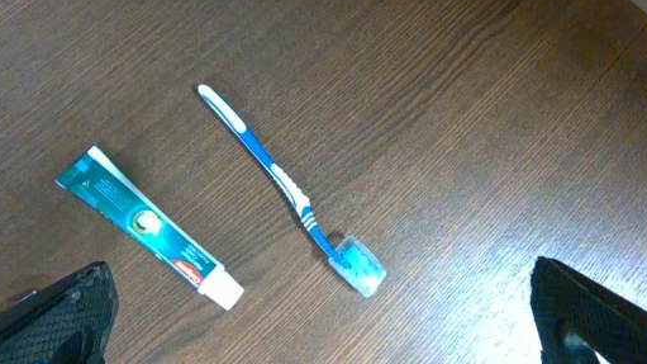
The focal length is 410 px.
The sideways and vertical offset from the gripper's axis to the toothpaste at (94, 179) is 15cm to the left and 7cm down.
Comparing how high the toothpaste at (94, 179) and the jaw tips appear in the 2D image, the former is higher.
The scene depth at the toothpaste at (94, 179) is 28cm.
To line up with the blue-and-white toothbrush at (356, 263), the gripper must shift right.
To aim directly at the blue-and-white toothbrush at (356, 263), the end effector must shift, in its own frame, down.
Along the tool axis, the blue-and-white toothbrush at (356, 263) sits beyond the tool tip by 14cm.
